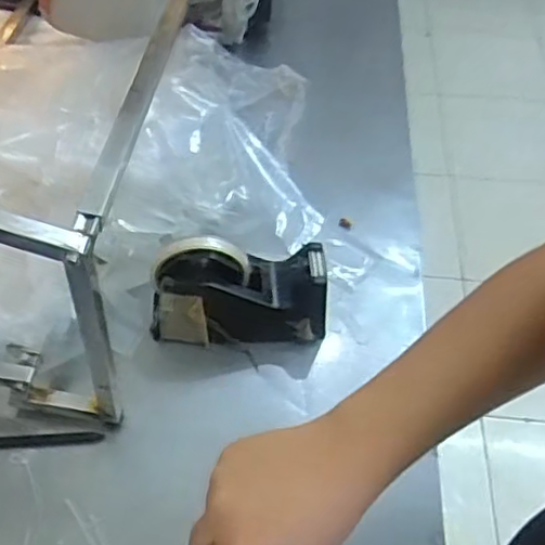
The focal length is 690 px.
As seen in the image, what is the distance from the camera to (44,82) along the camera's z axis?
600 mm

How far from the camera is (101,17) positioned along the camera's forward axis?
0.696 metres

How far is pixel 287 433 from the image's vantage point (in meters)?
0.365

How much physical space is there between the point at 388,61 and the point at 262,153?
373 millimetres

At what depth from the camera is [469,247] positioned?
6.493ft

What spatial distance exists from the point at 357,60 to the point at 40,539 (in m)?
0.796

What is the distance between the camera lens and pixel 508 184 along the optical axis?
84.64 inches

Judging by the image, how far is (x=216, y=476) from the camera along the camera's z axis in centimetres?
35.9

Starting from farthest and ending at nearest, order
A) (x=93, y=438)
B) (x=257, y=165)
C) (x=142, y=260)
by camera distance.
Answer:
(x=257, y=165) → (x=142, y=260) → (x=93, y=438)

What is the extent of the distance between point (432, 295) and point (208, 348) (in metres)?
1.291

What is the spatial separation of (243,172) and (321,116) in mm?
204

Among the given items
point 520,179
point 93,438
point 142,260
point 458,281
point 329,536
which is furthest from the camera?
point 520,179

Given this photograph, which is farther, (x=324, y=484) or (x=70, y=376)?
(x=70, y=376)

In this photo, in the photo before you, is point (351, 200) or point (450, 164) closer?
point (351, 200)

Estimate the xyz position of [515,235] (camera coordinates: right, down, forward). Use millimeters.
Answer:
(695, -105, 2040)

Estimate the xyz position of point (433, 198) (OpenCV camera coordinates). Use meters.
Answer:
(0.464, -0.212, 2.041)

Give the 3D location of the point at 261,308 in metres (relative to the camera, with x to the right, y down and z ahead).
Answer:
(-0.010, 0.033, 0.635)

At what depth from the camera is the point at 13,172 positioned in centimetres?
54.8

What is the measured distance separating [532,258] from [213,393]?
29.5 cm

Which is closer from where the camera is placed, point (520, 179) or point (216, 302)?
point (216, 302)

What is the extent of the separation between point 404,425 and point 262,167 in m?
0.429

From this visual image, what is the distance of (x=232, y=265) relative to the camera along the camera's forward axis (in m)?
0.612

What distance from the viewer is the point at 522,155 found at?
2.218 metres
